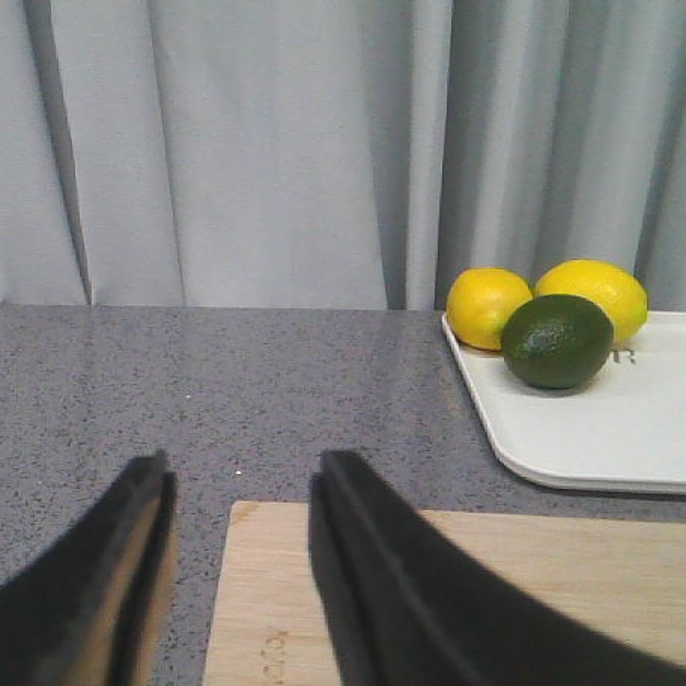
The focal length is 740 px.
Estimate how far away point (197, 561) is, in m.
0.37
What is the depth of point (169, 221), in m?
0.67
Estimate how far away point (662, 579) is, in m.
0.33
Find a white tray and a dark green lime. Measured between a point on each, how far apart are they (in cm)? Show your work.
White tray: at (631, 423), depth ≈ 48.2 cm
Dark green lime: at (555, 340), depth ≈ 49.4 cm
Offset in the image plane ≈ 6.9 cm
Depth offset = 49.4 − 48.2 = 1.2 cm
Distance = √(offset in the image plane² + depth offset²) = √(6.9² + 1.2²) = 7.0 cm
